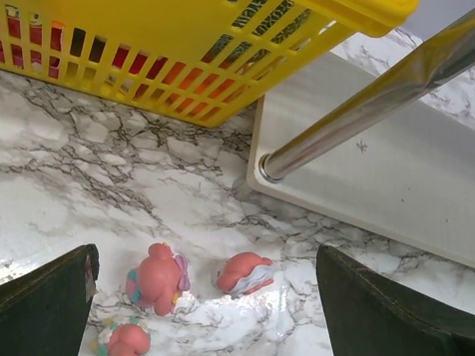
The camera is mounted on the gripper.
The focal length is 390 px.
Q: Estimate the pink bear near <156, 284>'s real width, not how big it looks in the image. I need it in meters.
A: 0.041 meters.
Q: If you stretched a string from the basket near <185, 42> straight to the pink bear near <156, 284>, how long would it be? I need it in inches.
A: 7.3 inches.
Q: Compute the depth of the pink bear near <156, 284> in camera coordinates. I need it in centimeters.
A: 31.3 centimeters.
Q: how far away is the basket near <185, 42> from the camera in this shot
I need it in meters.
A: 0.284 meters.
